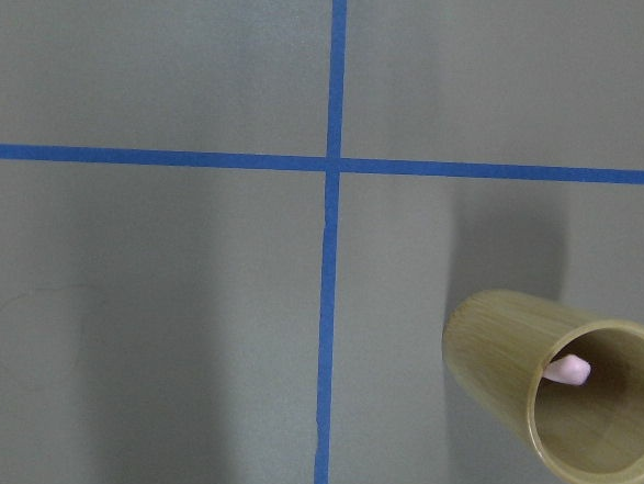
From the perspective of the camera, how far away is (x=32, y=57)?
33.8 centimetres

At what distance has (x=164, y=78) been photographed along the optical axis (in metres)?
0.344

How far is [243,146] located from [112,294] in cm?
13.6

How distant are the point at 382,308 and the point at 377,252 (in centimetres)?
4.0

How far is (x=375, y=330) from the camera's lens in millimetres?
362

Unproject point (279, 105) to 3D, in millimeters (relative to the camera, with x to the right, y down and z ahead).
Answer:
(-30, -94, 350)

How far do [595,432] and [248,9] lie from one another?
1.110ft

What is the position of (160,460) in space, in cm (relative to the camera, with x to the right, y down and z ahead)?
(-11.3, 15.3, 35.6)

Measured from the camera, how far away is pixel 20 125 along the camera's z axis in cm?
33.9

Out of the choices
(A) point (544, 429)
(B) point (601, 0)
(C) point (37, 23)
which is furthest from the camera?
(B) point (601, 0)

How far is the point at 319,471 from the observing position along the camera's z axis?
364mm

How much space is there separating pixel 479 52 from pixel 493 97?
0.033 meters

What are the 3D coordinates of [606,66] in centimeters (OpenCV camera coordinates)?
(20.4, -12.6, 36.4)

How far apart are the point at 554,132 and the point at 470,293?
131 mm

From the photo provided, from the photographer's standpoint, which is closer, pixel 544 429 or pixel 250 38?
pixel 544 429

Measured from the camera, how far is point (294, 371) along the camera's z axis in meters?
0.359

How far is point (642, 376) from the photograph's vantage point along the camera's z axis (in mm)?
269

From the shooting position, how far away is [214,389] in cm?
35.6

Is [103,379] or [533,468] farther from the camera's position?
[533,468]

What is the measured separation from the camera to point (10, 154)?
13.34 inches

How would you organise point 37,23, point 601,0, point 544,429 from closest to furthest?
point 544,429 → point 37,23 → point 601,0

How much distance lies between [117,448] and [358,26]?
0.338m

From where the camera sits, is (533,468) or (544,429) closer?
(544,429)
